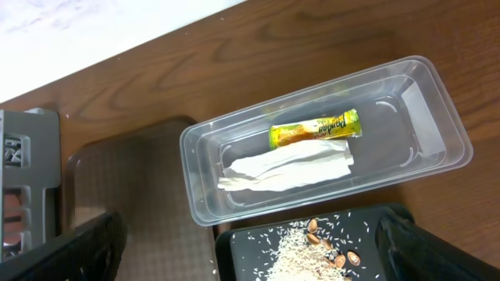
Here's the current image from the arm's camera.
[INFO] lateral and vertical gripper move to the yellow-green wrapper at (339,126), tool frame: 5.1 inches right and 2.5 inches down
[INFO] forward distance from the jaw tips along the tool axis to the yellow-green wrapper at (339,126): 10.6 inches
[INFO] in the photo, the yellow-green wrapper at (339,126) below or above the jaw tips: above
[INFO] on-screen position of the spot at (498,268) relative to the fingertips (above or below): below
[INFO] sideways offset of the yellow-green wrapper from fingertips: 5.1 inches right
